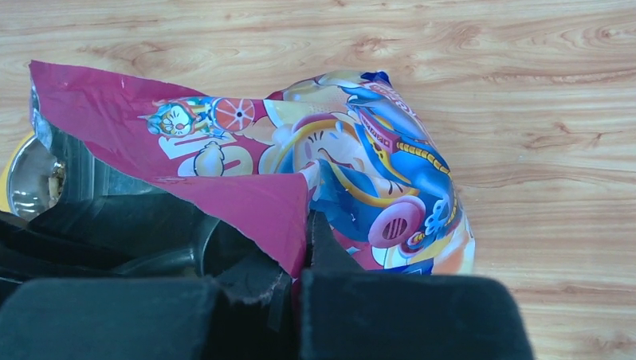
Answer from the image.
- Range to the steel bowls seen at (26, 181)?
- 42 centimetres
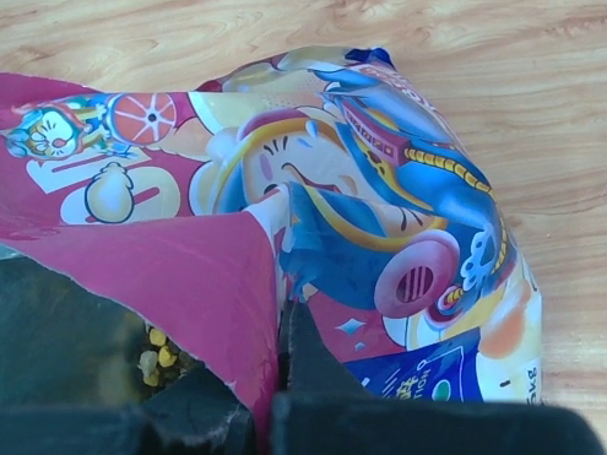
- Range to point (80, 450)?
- 3 centimetres
